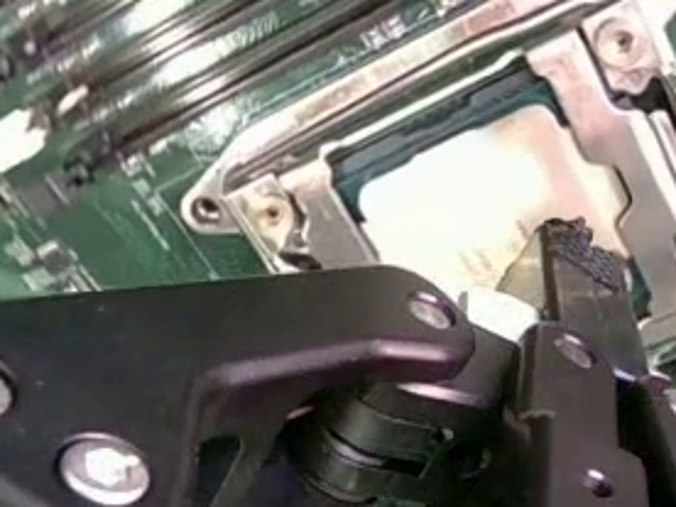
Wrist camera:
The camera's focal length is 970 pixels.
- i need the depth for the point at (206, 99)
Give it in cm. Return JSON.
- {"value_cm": 17.8}
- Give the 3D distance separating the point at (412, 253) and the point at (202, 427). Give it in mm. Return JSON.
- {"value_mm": 97}
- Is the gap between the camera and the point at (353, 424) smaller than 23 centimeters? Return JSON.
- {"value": true}
